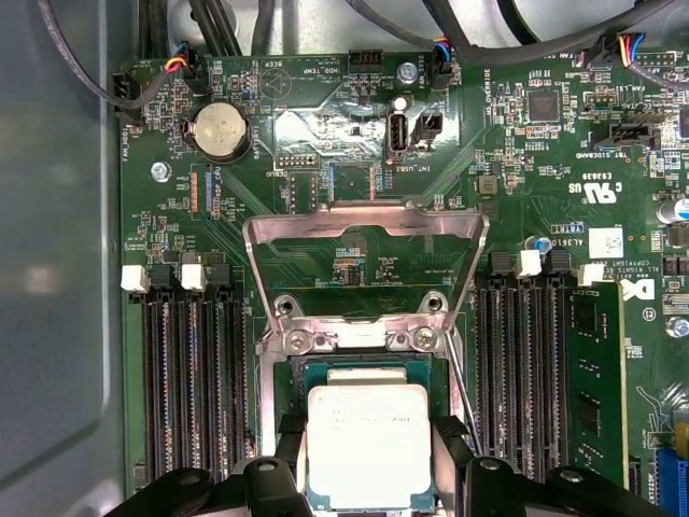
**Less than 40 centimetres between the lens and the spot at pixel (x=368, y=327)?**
Yes

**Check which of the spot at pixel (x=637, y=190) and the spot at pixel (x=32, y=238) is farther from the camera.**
The spot at pixel (x=637, y=190)

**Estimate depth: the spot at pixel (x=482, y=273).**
15.8 centimetres

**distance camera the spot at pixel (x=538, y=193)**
16.2 centimetres

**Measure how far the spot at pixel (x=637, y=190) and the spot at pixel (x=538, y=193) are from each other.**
3.8 centimetres

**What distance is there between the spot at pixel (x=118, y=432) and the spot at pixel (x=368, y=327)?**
10.1 centimetres

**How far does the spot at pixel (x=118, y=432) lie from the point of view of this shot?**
15.8 centimetres

